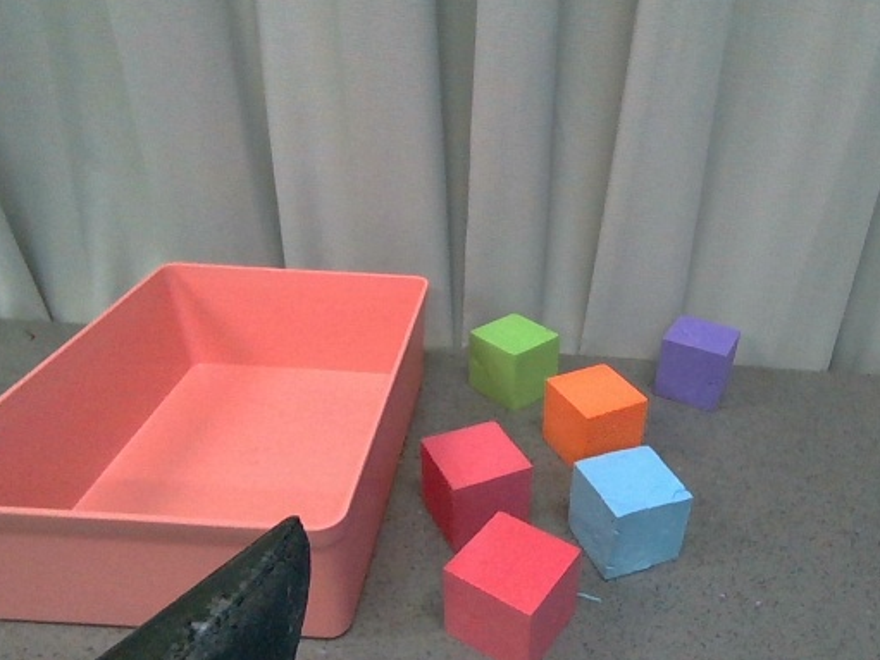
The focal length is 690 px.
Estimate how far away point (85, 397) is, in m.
0.503
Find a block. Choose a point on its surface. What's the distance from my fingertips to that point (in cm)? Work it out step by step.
Where the fingertips would meet: at (597, 543), depth ≈ 10.2 cm
Block: at (512, 581), depth ≈ 38.5 cm
Forward = object depth − fingertip depth = 38.5 − 10.2 = 28.3 cm
Right of the fingertips ≈ -1.9 cm
Down from the fingertips ≈ 7.3 cm
Straight-line distance = √(forward² + right² + down²) = √(28.3² + (-1.9)² + 7.3²) = 29.3 cm
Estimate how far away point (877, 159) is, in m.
0.613
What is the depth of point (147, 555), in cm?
36.6
